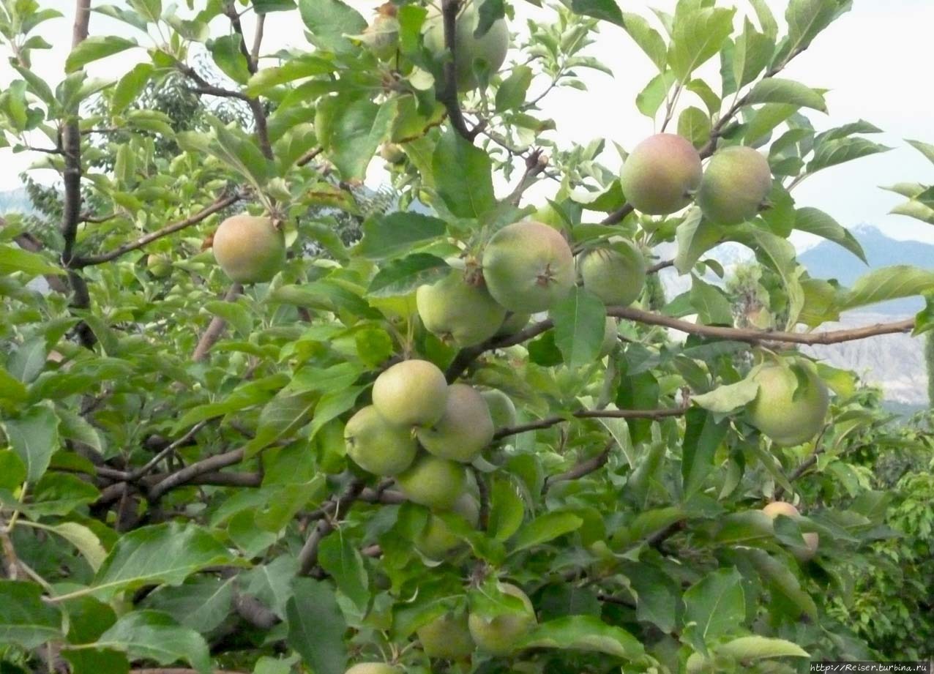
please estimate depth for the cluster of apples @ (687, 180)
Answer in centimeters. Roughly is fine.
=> 94 cm
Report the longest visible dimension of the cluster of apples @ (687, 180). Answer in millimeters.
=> 103 mm
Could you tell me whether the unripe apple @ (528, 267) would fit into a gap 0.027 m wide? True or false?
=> false
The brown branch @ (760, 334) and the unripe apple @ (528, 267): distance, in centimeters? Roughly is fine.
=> 19 cm
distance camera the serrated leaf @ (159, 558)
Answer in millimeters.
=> 898 mm
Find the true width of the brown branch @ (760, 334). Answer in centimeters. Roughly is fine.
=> 1 cm
